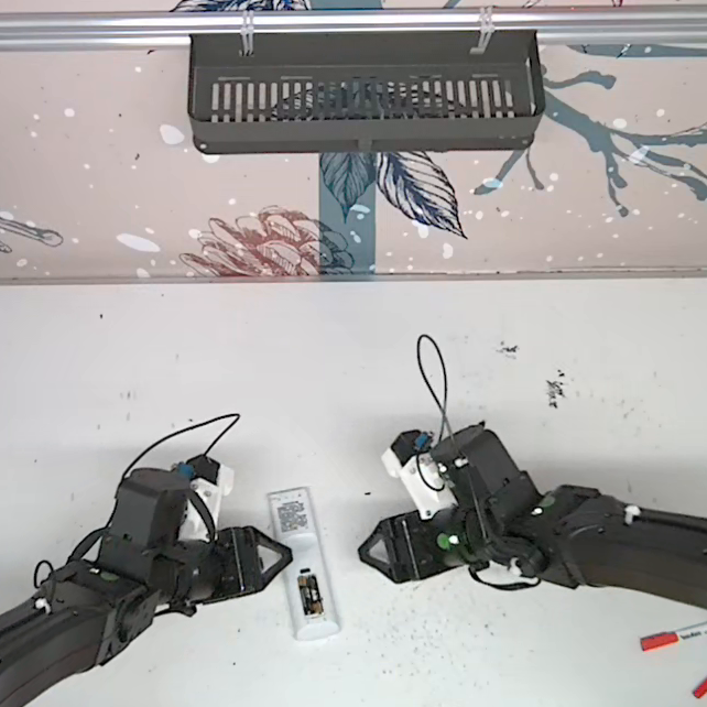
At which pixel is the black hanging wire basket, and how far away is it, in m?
(249, 99), 0.970 m
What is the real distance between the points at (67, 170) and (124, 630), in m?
0.716
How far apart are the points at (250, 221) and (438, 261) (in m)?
0.307
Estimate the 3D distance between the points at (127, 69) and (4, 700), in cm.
79.1
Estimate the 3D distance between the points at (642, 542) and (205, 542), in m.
0.416
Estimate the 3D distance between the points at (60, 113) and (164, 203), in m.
0.193
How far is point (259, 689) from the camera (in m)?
0.855
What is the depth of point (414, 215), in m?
1.223
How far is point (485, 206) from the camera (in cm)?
120.6
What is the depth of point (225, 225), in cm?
123.7
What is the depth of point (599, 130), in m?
1.106
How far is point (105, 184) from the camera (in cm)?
117.1
